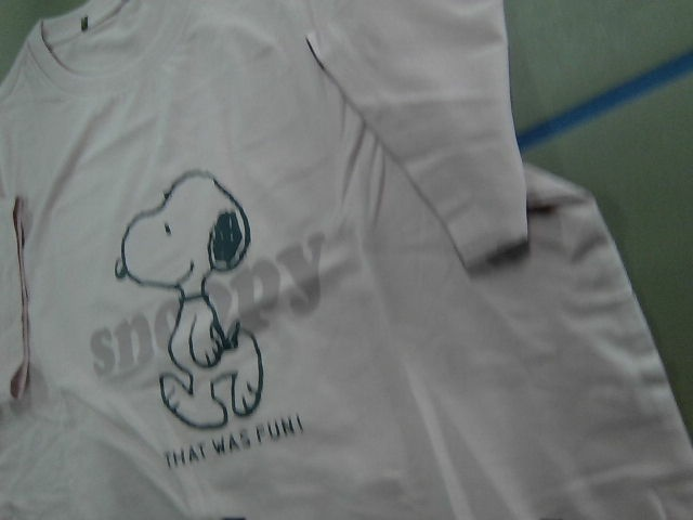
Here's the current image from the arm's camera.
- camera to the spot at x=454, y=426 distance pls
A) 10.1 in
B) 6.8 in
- A
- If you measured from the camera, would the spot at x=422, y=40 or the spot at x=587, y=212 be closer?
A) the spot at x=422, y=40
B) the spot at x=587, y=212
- B
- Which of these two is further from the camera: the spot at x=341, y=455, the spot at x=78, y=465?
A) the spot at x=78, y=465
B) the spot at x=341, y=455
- A
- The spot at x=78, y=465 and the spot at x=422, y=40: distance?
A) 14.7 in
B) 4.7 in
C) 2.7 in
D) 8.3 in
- A
